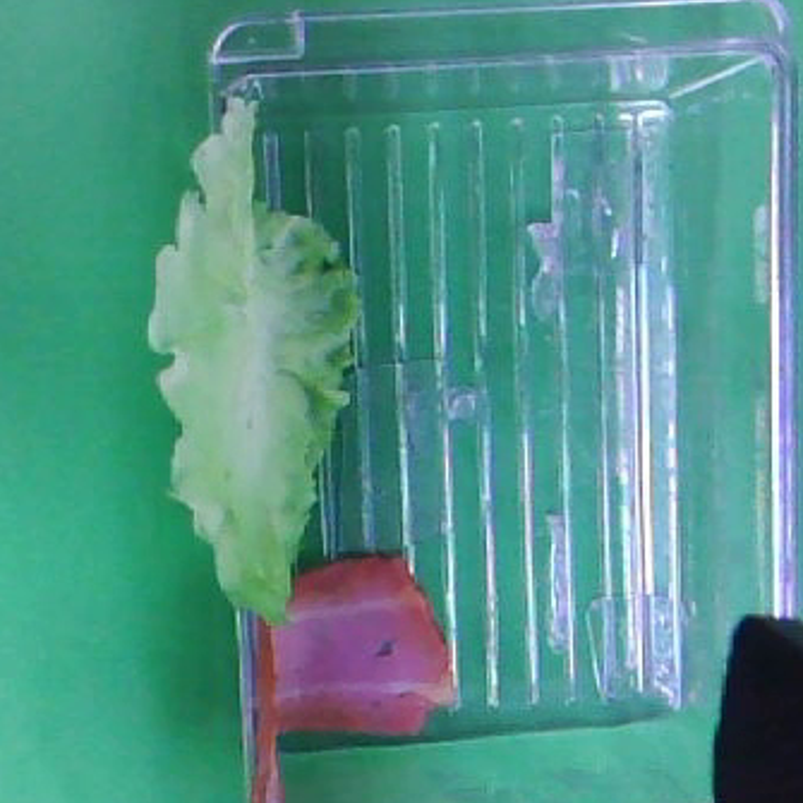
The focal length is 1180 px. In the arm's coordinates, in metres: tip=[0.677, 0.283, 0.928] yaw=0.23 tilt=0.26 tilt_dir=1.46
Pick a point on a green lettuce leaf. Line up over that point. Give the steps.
Green lettuce leaf: pixel (276, 327)
Where the gripper would land: (182, 494)
Gap right in the image: about 0.029 m
Gap up in the image: about 0.027 m
Image right, in the arm's axes = (cos(yaw), sin(yaw)) = (cos(0.23), sin(0.23)) = (0.974, 0.228)
Image up, in the arm's axes = (-sin(yaw), cos(yaw)) = (-0.228, 0.974)
Move = gap right * image right + gap up * image up = 0.029 * (0.974, 0.228) + 0.027 * (-0.228, 0.974) = (0.022, 0.033) m
Target = tip + move = (0.677, 0.283) + (0.022, 0.033) = (0.699, 0.316) m
Length of the move = sqrt(0.022^2 + 0.033^2) = 0.040 m
Lined up already (within 0.02 m)? 0.040 >= 0.02, so no
